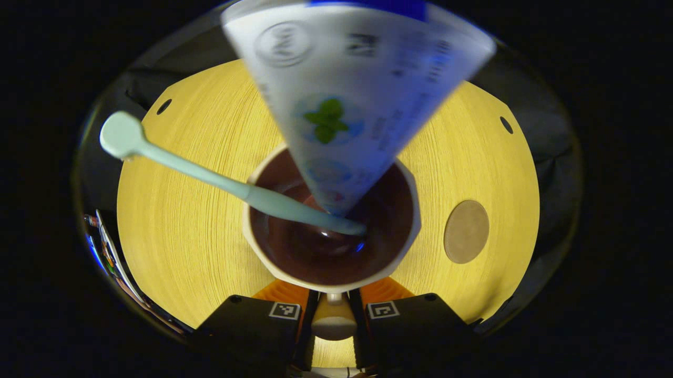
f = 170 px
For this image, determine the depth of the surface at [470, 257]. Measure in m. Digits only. 0.263
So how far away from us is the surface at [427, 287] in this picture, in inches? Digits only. 10.1
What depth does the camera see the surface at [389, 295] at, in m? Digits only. 0.077
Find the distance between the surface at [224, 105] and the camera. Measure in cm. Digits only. 25.6
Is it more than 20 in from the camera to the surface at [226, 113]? Nope.
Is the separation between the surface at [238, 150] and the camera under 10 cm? Nope.
